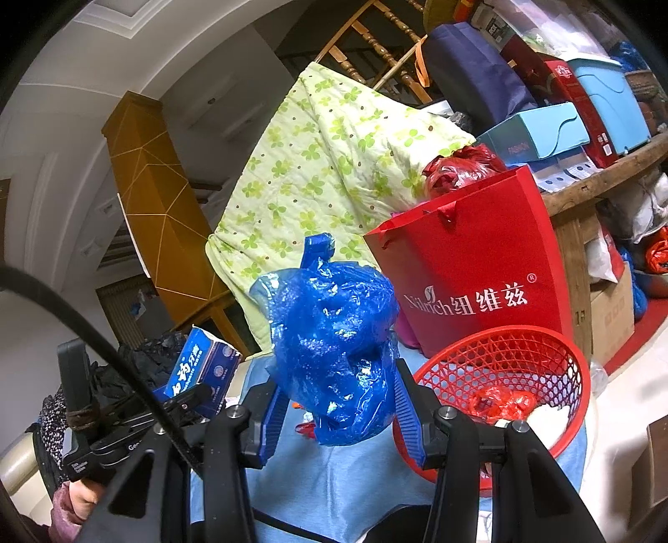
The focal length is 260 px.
Am I right that the surface at (185, 294) is closer to the camera than the surface at (137, 274), or not? yep
Need to know the nearer one: the surface at (137, 227) or the surface at (504, 287). surface at (504, 287)
camera to the surface at (261, 239) distance pls
Give it in m. Digits only. 1.34
Range to the surface at (188, 140)? Give it in m. Digits only. 2.39
Measure the surface at (137, 274) to the surface at (504, 287), straight line. Give it in m. Digits only. 5.27
